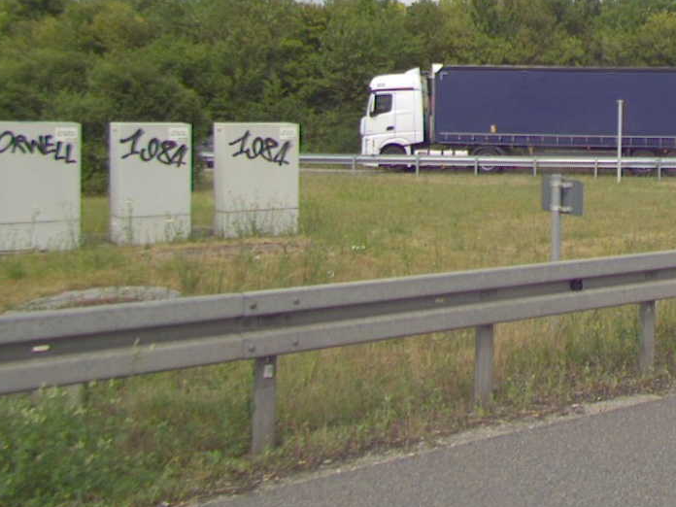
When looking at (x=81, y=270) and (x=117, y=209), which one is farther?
(x=117, y=209)

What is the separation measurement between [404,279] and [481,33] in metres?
36.6

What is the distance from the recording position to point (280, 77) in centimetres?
4888

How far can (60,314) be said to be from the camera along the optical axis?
8.90 metres

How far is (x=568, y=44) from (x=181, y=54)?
19.1 m

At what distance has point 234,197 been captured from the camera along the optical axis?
16481 mm

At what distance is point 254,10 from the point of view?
161 feet

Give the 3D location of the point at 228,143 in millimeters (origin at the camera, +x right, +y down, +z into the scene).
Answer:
(-1712, -1744, 16371)

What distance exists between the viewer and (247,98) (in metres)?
49.4

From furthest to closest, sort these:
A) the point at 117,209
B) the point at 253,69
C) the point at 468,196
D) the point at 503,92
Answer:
the point at 253,69
the point at 503,92
the point at 468,196
the point at 117,209

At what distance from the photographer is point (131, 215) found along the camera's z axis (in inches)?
622

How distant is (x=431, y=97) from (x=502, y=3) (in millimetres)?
14138

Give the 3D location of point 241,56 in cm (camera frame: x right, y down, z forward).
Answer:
(-463, -935, 4885)

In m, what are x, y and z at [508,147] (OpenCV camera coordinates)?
(6.42, -3.83, 36.20)

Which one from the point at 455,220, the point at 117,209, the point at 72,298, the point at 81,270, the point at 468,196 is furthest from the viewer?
the point at 468,196

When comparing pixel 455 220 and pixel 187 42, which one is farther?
pixel 187 42

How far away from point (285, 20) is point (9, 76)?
2667 cm

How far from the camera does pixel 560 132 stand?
34979mm

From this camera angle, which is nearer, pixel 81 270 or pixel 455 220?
pixel 81 270

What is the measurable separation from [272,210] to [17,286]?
256 inches

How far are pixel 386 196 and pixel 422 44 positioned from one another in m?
23.9

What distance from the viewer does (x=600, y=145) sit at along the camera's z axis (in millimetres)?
34898

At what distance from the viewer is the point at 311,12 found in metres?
48.6
